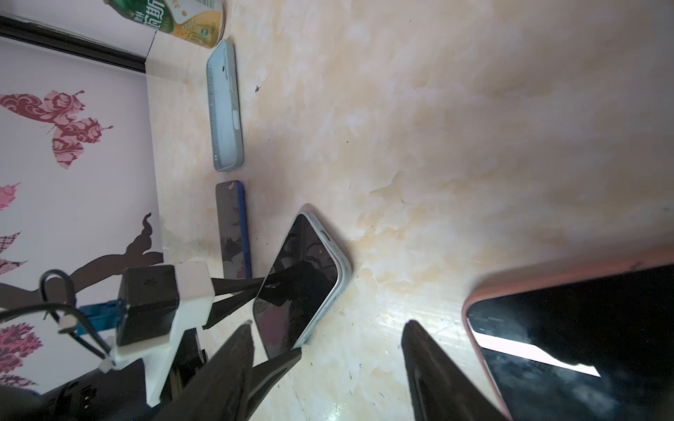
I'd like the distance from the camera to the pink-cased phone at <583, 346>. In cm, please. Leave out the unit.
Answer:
9.5
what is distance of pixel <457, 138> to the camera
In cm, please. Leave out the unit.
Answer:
13.1
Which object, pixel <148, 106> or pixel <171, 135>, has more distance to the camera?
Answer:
pixel <148, 106>
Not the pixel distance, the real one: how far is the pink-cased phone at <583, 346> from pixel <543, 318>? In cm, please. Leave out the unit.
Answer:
1.4
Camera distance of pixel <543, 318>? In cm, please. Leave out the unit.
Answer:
10.3
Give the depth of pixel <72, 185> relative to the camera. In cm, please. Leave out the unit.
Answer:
57.4
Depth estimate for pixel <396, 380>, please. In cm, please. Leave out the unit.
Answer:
16.7
